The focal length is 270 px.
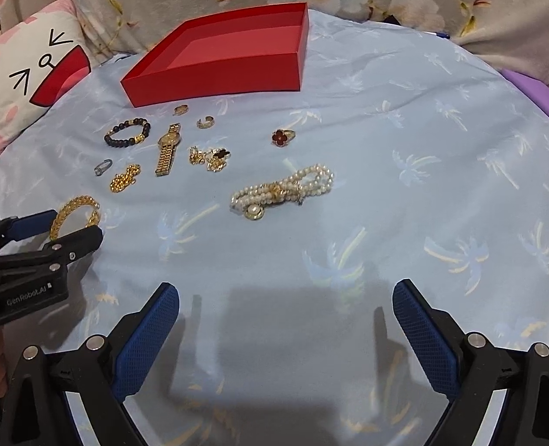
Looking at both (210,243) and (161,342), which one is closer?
(161,342)

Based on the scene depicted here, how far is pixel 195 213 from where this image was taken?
0.18 m

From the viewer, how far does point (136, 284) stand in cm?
15.1

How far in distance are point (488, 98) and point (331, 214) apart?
0.33 meters

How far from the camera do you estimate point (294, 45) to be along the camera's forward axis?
1.146 ft

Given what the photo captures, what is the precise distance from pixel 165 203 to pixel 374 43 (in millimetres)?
390

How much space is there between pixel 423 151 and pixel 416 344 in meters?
0.18

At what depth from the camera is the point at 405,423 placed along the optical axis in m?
0.09

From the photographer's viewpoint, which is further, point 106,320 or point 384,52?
point 384,52

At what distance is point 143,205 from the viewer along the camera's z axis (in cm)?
19.4

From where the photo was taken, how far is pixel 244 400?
0.352ft

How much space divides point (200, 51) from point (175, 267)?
411 millimetres

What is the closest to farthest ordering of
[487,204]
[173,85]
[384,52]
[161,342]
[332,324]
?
[161,342] → [332,324] → [487,204] → [173,85] → [384,52]

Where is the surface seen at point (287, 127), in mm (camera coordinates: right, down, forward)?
(12, -89, 239)

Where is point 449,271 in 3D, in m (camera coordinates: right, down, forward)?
(0.103, 0.030, 0.134)

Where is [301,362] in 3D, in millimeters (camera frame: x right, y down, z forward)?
(12, 67, 117)

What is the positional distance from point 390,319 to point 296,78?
0.26 meters

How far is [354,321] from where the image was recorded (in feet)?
0.41

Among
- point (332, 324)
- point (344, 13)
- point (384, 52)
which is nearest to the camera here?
point (332, 324)

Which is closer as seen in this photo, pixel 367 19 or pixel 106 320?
pixel 106 320

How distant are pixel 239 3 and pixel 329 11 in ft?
0.64

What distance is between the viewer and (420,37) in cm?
32.9

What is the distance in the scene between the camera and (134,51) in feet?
1.76
